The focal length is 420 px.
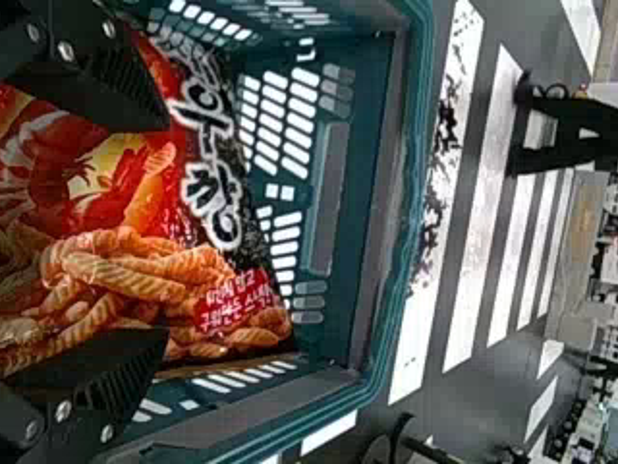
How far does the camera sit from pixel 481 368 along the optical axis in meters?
3.57

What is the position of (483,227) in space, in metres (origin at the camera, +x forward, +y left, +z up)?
(2.995, -1.263, 0.034)

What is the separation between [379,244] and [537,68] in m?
3.76

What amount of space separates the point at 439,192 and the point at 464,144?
1.307 ft

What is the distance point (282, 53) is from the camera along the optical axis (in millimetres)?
324

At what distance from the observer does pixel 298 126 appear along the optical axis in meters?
0.33

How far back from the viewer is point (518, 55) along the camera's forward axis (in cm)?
294.0

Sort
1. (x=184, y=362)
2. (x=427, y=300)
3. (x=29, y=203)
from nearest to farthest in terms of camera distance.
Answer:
(x=29, y=203) → (x=184, y=362) → (x=427, y=300)

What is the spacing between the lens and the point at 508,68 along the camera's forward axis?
2.84 m

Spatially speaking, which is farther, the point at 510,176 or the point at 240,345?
the point at 510,176

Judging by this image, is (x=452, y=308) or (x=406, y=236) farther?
(x=452, y=308)

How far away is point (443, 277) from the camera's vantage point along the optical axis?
2.57 m

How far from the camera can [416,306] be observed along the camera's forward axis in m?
2.35

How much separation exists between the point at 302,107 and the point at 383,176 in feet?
0.29

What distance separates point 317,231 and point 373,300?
68mm

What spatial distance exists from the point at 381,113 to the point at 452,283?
2.62 metres

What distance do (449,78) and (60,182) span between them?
2.30 metres

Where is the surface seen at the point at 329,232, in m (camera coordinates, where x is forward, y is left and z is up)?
(0.312, -0.015, -0.001)

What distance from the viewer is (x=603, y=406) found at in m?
9.43

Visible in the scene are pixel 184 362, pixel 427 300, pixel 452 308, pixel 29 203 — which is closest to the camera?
pixel 29 203

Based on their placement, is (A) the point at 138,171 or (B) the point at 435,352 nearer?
(A) the point at 138,171

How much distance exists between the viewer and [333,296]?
1.018ft

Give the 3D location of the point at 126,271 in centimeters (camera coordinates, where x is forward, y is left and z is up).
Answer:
(21.1, 9.1, -2.0)
